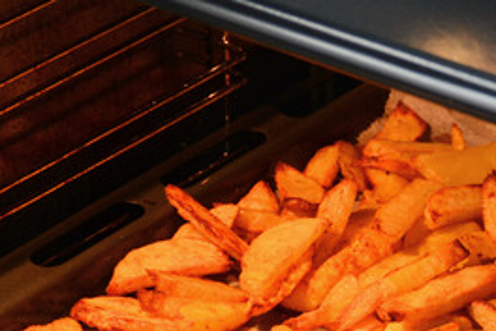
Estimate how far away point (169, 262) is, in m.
1.495
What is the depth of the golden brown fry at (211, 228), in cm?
150.8
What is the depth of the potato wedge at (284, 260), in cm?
146.5
